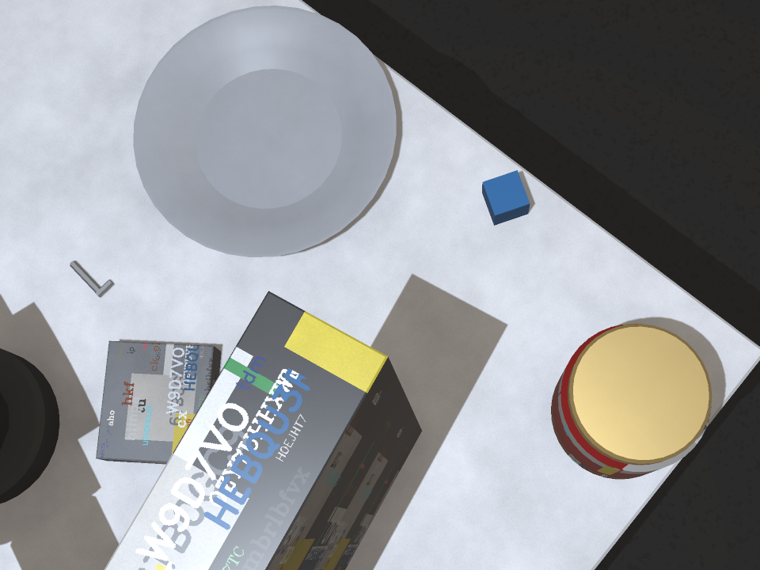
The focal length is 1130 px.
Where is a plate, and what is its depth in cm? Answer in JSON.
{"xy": [264, 131], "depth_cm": 81.1}
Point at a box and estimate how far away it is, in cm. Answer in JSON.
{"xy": [152, 398], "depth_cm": 75.3}
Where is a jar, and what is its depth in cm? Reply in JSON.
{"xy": [631, 401], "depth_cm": 64.4}
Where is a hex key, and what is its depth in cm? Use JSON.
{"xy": [90, 280], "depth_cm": 79.6}
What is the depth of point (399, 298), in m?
0.78
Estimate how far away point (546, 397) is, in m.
0.76
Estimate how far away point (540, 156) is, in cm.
166.8
